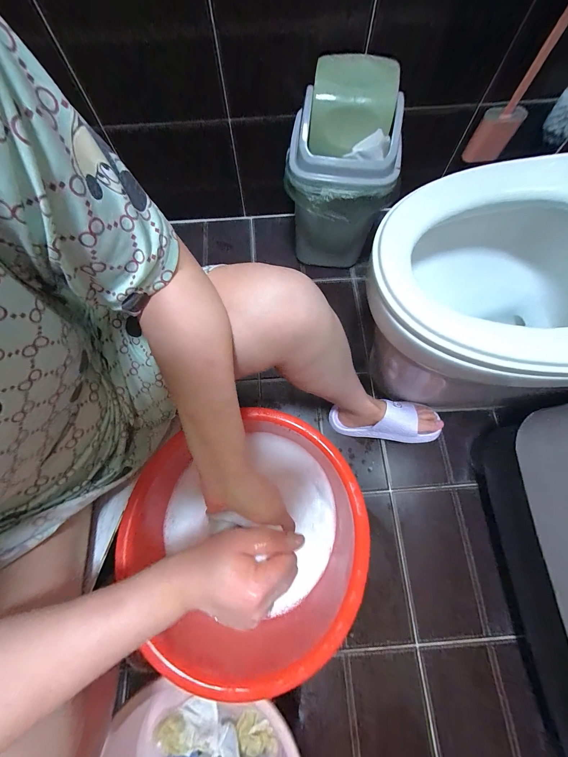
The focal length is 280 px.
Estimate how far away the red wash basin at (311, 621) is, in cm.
44.6
